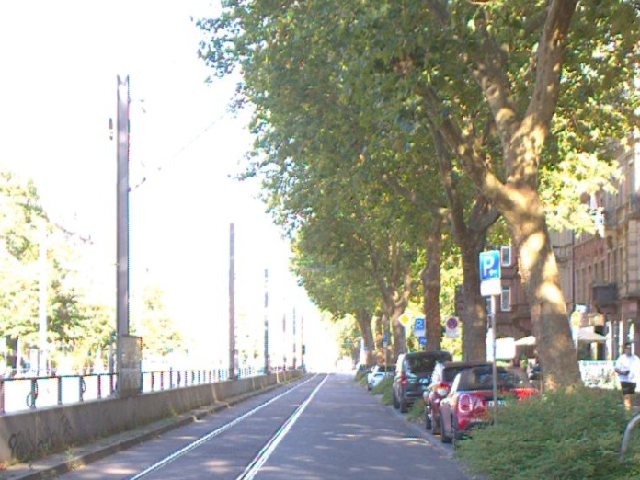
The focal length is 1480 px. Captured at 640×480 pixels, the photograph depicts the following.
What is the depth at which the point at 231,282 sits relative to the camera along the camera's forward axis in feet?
206

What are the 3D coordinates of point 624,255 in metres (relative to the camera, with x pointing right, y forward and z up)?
(16.15, 78.56, -0.77)

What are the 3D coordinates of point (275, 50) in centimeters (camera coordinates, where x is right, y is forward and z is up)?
(-115, 3904, 469)

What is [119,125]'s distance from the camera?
102ft

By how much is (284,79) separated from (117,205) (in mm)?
9772

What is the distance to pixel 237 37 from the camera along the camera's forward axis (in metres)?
37.4

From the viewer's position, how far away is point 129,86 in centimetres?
3106

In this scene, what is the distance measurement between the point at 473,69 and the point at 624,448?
412 inches

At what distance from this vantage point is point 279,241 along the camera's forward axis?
249 feet

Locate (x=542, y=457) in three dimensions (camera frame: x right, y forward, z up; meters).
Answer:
(2.35, 15.49, -2.18)

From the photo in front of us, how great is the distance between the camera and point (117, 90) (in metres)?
31.0

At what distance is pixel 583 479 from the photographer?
15.1 metres

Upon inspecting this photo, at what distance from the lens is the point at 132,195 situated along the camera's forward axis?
31.0 meters

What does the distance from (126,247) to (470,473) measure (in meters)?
12.1

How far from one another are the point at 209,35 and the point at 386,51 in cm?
1605

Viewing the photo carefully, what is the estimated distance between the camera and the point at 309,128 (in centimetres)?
4546
